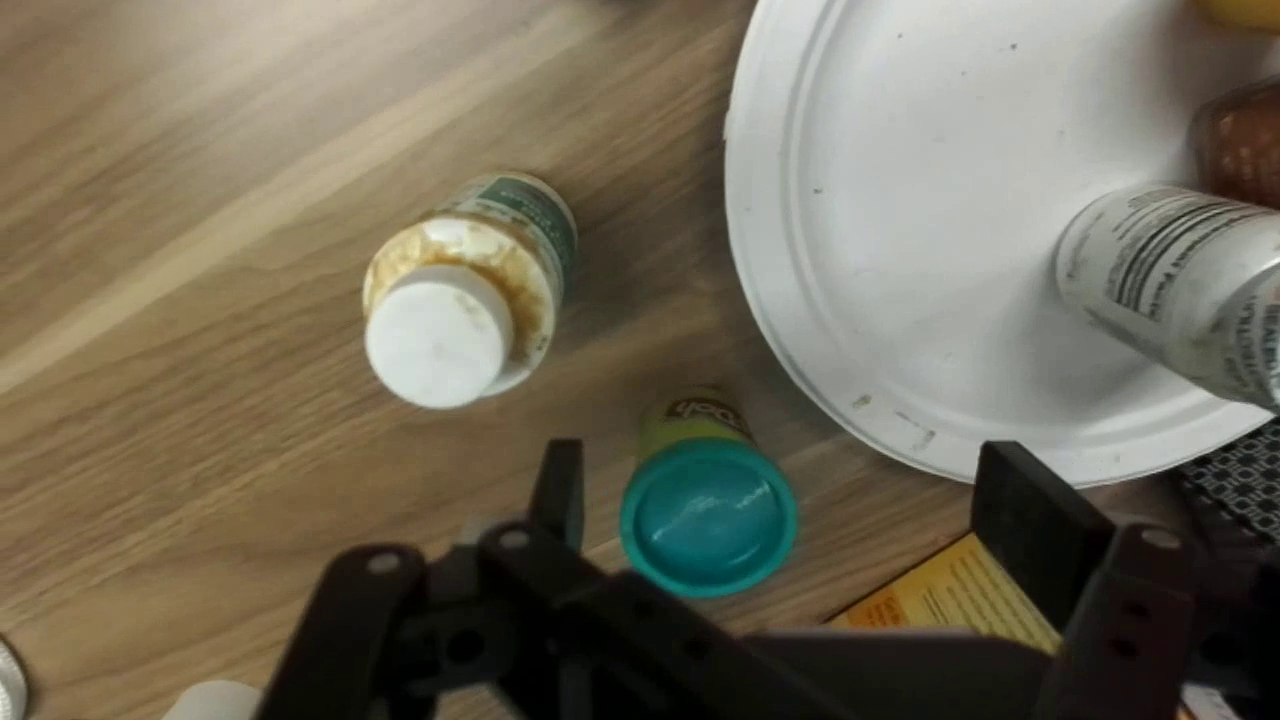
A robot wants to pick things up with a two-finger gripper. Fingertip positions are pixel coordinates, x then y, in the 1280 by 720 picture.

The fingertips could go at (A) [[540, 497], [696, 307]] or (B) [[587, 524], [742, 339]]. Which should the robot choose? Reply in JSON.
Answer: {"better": "B", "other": "slips"}

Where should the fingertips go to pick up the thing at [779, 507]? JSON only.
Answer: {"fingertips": [[586, 484], [812, 449]]}

